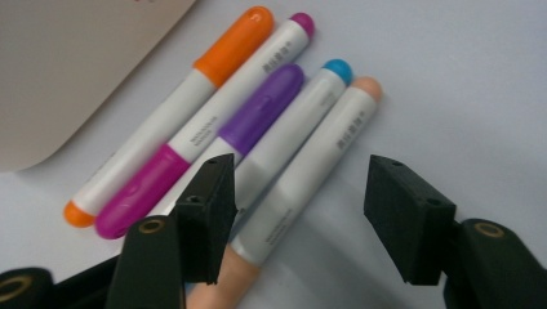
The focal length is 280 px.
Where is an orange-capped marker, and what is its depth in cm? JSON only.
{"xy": [244, 36], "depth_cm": 13.6}
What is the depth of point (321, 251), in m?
0.115
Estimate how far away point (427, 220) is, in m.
0.066
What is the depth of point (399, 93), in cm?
12.9
